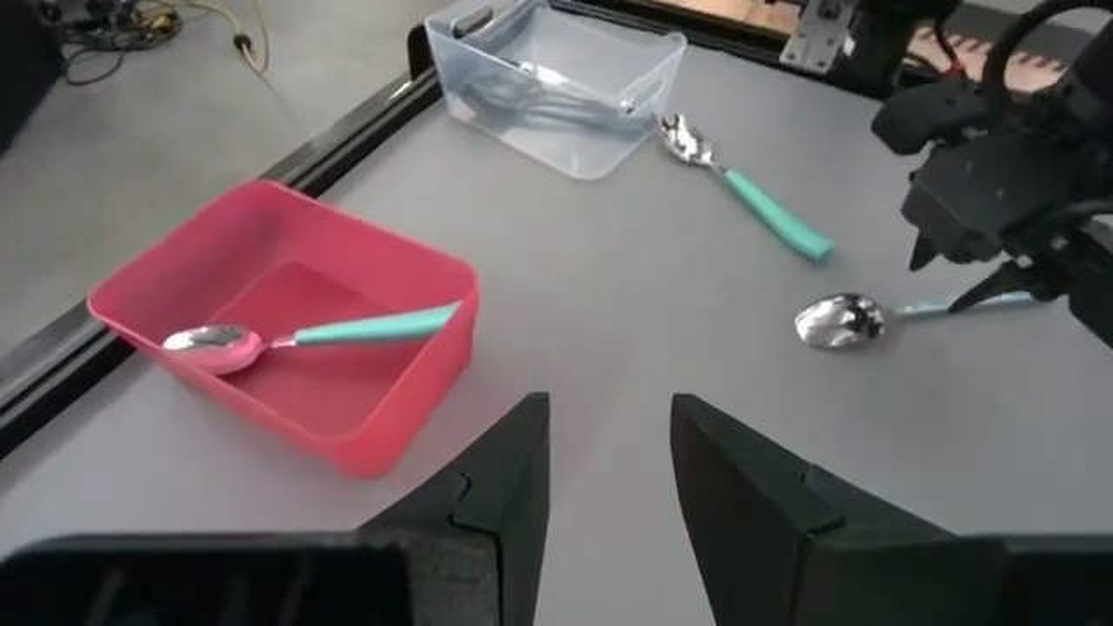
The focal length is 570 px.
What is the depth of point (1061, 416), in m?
0.351
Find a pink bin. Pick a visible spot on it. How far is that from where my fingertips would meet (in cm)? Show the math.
Where the fingertips would meet: at (613, 416), depth ≈ 11.0 cm
Pink bin: at (275, 266), depth ≈ 40.2 cm
Forward = object depth − fingertip depth = 40.2 − 11.0 = 29.2 cm
Right of the fingertips ≈ -21.5 cm
Down from the fingertips ≈ -5.6 cm
Distance = √(forward² + right² + down²) = √(29.2² + (-21.5)² + (-5.6)²) = 36.7 cm
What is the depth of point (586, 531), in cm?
29.9
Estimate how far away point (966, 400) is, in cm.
35.6
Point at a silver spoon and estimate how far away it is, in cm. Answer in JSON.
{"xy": [682, 138], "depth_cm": 50.4}
